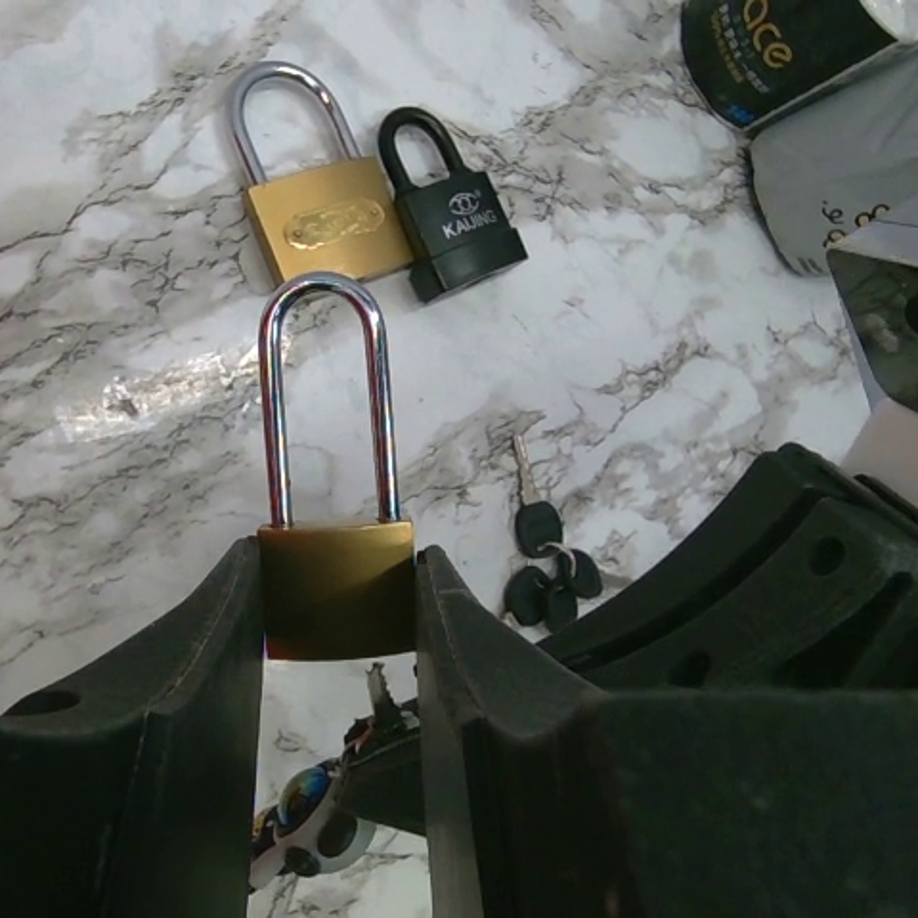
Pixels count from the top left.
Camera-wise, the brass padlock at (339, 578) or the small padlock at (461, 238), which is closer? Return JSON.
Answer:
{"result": "brass padlock"}
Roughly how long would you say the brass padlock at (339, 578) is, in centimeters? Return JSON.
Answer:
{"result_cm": 7.2}
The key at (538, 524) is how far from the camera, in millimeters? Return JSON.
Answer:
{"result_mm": 375}
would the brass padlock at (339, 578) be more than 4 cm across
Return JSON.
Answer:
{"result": false}
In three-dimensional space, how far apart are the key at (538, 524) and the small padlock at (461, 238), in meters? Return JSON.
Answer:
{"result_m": 0.144}
